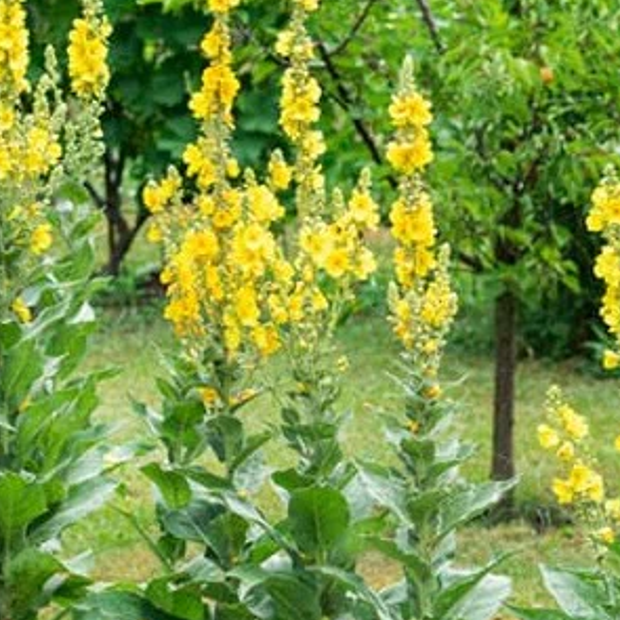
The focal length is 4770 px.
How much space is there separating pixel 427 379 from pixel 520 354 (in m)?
9.90

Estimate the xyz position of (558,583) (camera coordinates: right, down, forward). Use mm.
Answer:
(376, 414, 7227)

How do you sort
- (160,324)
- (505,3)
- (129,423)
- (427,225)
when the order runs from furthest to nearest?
(160,324), (129,423), (505,3), (427,225)

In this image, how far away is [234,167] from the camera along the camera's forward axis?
24.2 ft

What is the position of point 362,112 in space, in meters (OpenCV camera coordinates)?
(0.14, -0.52, 12.67)

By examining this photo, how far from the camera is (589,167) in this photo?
12.0m

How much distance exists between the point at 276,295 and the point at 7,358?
428 mm

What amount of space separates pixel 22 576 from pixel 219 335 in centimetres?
54

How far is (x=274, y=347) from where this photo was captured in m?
7.20

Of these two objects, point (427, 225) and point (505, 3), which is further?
point (505, 3)

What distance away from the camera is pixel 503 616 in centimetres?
1150

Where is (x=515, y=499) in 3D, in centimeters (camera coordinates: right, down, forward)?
(58, 53, 1332)

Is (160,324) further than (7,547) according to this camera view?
Yes

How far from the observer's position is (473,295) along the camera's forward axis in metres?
16.5

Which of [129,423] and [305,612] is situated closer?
[305,612]

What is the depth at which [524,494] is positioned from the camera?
13.4 meters

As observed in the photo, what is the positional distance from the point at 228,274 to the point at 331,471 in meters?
0.34

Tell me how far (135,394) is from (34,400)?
795 centimetres

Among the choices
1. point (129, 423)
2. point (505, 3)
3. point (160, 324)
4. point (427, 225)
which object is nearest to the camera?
point (427, 225)

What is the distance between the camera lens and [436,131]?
12.7 metres

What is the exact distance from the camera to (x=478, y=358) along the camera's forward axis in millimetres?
16791

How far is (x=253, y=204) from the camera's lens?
7.24 metres

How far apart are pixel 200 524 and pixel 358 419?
26.3 ft
